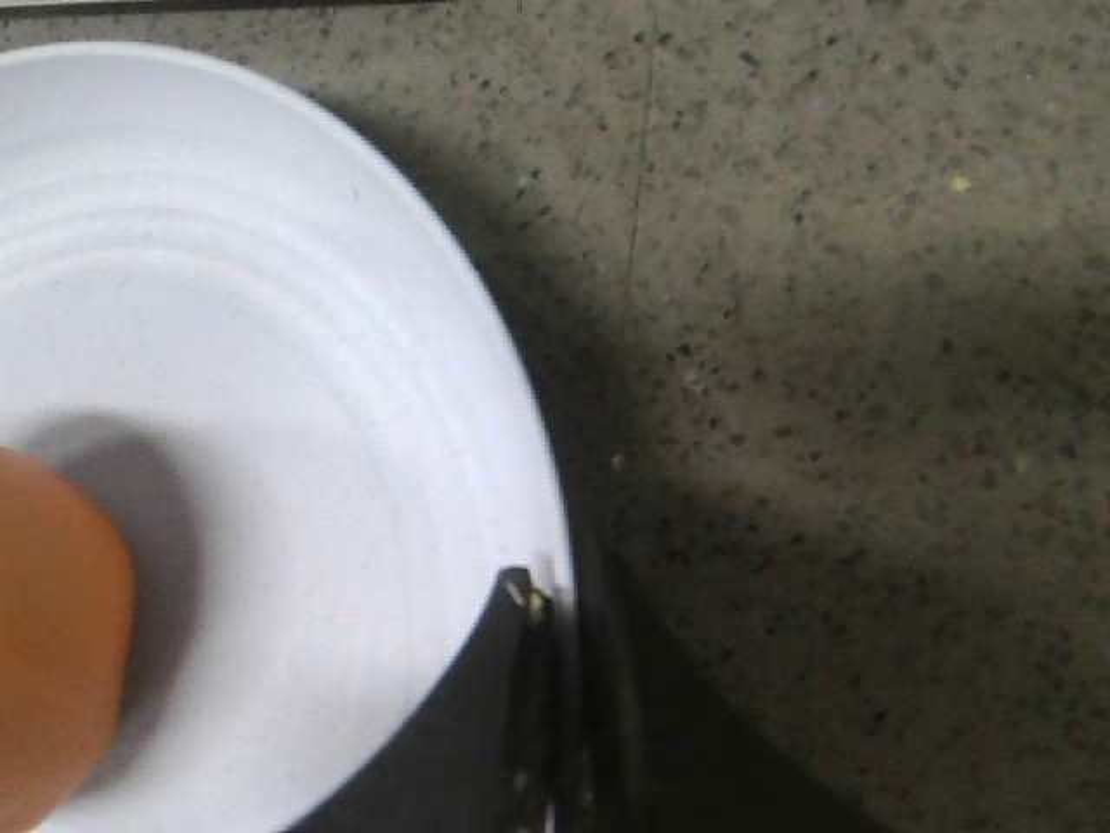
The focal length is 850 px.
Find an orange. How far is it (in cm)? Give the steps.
Position in the image: (66, 580)
Edge pixels: (66, 483), (66, 797)
Size in the image = 797 - 483 = 314 px
True size ≈ 5.2 cm
Distance = focal length · true size / size in the image = 850 · 5.2 / 314 = 14.1 cm
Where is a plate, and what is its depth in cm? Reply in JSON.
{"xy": [255, 347], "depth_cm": 16.5}
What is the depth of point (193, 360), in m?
0.17
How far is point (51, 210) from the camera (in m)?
0.18
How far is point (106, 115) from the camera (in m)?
0.17
